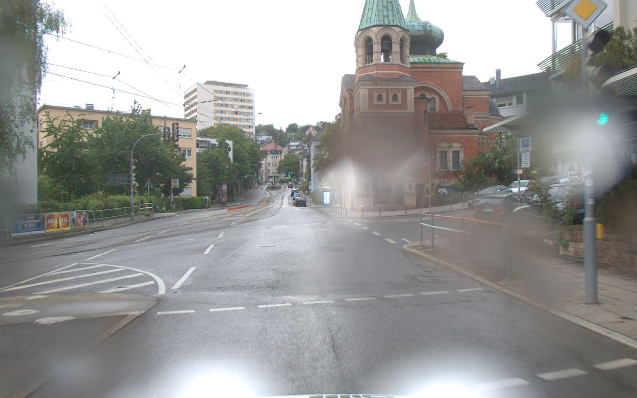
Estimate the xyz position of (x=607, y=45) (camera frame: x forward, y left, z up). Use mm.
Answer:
(7299, -3865, 1954)

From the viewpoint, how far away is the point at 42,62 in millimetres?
28220

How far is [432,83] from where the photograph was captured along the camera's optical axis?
53.8 meters

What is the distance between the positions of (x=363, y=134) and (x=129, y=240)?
92.6 ft

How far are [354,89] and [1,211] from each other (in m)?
31.1

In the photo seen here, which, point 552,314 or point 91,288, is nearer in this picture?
point 552,314

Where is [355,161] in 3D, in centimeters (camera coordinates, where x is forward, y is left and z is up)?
(4889, -294, 297)

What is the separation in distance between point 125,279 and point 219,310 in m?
3.71

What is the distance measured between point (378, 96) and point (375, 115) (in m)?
4.37

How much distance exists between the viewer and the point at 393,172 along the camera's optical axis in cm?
4929

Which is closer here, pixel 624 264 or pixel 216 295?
pixel 216 295

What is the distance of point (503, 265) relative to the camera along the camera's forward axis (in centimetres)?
1101

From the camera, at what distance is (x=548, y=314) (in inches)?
276

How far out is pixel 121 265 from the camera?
12.2 m

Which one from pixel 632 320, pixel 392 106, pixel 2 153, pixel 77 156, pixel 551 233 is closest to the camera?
pixel 632 320

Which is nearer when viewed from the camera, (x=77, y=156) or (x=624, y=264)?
(x=624, y=264)

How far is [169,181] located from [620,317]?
203 feet

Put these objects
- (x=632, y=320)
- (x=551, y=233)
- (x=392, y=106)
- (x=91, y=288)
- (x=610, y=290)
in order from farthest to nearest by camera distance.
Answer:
(x=392, y=106)
(x=551, y=233)
(x=91, y=288)
(x=610, y=290)
(x=632, y=320)

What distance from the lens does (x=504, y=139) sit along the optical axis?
49578 mm

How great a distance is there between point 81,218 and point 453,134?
1315 inches

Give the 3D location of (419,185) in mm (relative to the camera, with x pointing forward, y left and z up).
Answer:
(49203, -8784, 909)

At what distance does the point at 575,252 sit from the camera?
12.1m

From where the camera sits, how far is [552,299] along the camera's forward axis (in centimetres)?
778
